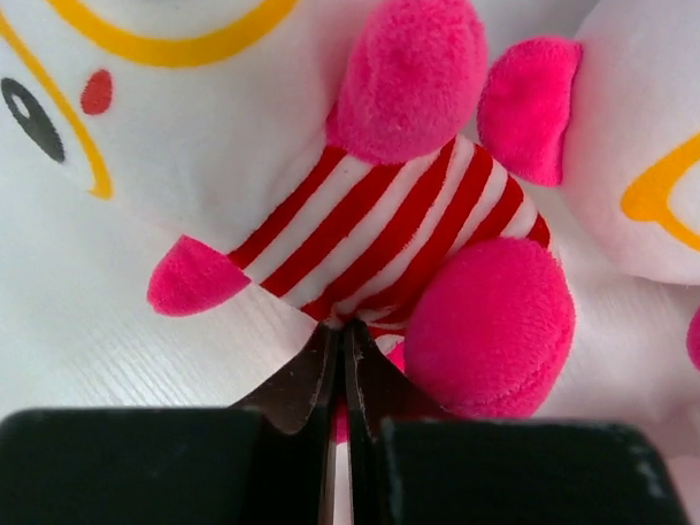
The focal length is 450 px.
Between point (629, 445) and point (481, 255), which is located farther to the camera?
point (481, 255)

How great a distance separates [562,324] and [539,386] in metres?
0.017

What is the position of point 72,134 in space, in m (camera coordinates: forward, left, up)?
(0.093, 0.057, 0.026)

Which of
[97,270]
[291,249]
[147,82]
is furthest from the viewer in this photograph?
[97,270]

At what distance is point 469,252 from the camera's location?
12.0 centimetres

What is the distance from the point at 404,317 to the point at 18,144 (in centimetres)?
16.3

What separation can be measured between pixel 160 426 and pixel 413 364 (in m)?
0.091

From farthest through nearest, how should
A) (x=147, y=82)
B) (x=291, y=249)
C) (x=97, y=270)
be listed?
(x=97, y=270) → (x=291, y=249) → (x=147, y=82)

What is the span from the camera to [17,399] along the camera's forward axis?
0.191 m

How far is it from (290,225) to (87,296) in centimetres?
12.1

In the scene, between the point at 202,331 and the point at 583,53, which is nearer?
the point at 583,53

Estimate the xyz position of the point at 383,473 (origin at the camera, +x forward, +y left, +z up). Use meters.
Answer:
(0.032, -0.002, -0.015)

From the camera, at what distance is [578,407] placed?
187mm

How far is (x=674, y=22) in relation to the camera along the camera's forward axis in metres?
0.106

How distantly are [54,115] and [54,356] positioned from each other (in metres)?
0.135

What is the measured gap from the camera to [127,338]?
7.35 inches

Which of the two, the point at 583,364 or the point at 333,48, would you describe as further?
the point at 583,364

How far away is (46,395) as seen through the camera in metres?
0.190

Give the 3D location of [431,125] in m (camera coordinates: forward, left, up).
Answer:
(0.094, -0.017, 0.029)

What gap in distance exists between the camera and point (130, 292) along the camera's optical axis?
183mm

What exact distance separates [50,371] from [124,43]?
0.161m

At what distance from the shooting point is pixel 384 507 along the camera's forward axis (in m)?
0.031

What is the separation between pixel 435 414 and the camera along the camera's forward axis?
2.96 inches
